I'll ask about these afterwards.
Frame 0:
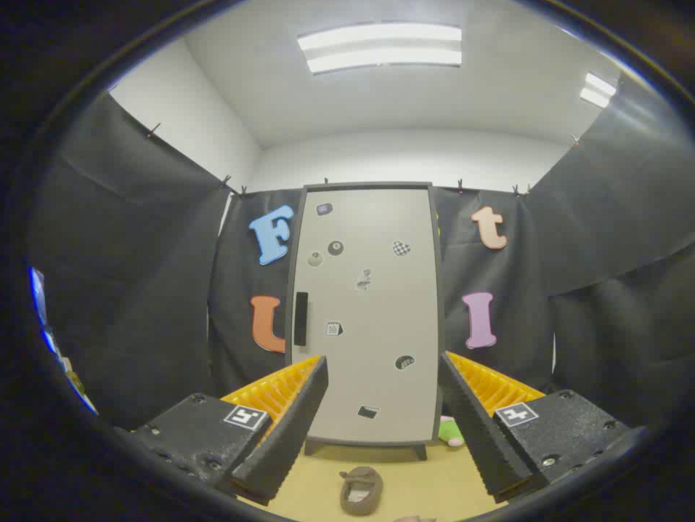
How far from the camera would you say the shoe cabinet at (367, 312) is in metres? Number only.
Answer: 0.56
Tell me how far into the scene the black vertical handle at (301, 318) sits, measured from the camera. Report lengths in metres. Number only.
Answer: 0.58
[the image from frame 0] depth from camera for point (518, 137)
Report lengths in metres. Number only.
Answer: 1.65
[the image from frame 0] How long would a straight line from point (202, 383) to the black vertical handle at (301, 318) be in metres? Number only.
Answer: 1.06
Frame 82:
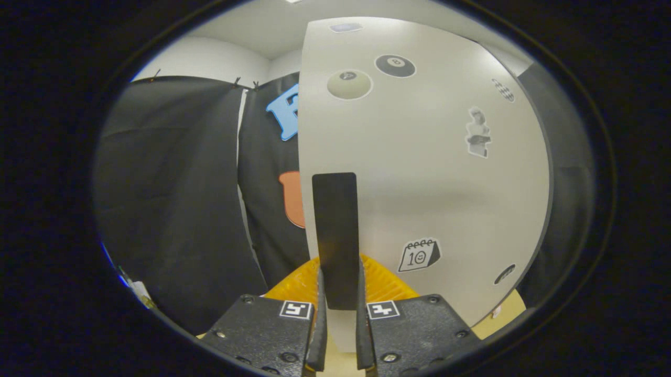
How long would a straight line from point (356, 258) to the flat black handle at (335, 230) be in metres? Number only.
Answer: 0.03
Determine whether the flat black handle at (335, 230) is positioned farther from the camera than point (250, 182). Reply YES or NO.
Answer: NO
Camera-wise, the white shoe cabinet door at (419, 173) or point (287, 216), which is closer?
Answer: white shoe cabinet door at (419, 173)
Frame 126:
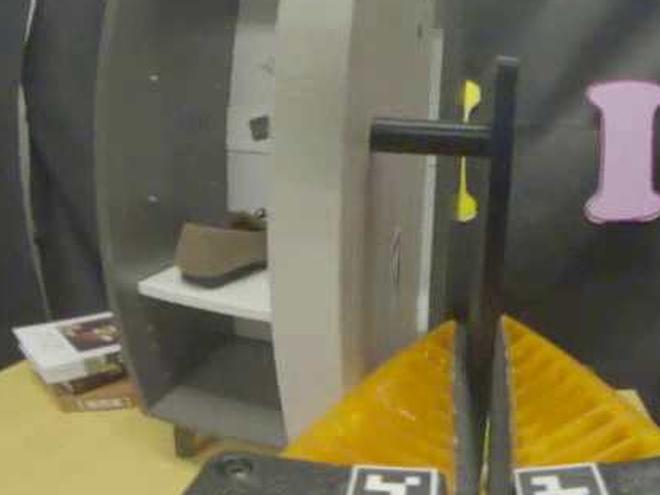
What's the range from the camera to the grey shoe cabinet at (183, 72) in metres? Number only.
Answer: 0.65
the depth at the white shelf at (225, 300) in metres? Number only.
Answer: 0.60
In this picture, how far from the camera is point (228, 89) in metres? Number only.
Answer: 0.77
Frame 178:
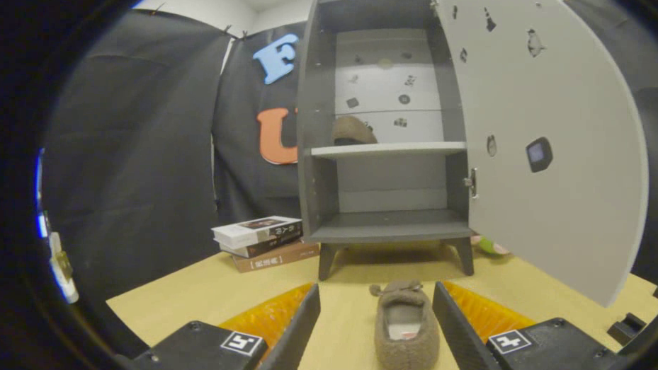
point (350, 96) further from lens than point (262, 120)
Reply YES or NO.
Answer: NO
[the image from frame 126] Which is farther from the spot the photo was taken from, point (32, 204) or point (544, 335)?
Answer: point (32, 204)
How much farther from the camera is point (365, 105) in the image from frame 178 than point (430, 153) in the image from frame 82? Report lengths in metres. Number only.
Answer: 0.56
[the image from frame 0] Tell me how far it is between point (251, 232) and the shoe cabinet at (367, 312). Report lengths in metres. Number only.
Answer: 1.13
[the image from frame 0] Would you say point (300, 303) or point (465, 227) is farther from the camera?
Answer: point (465, 227)
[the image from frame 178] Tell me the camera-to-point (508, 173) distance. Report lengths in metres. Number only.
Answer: 0.24
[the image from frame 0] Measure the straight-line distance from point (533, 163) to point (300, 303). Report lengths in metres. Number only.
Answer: 2.36
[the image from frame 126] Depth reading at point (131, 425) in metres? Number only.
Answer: 0.77
